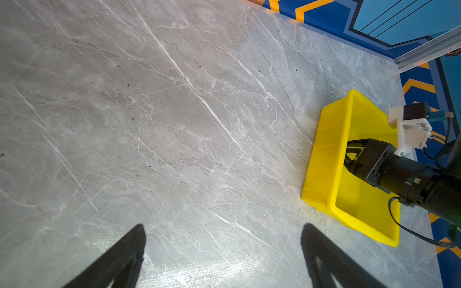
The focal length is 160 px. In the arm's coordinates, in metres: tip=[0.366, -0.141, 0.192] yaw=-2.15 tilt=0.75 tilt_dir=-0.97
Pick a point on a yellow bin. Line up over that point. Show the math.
Yellow bin: at (348, 200)
Going straight down, the gripper lands at: (185, 200)
Error right in the picture ≈ 0.368 m
Error up in the picture ≈ -0.014 m
Picture right, in the arm's axes = (cos(yaw), sin(yaw)) = (cos(-2.15), sin(-2.15)) = (-0.547, -0.837)
Picture up, in the arm's axes = (-sin(yaw), cos(yaw)) = (0.837, -0.547)
Move = error right × picture right + error up × picture up = 0.368 × (-0.547, -0.837) + (-0.014) × (0.837, -0.547) = (-0.213, -0.300) m
Goal = tip + move = (0.366, -0.141) + (-0.213, -0.300) = (0.153, -0.441) m
Distance to move = √((-0.213)² + (-0.300)²) = 0.368 m
Lined up before the move (within 0.02 m)? 0.368 ≥ 0.02, so no
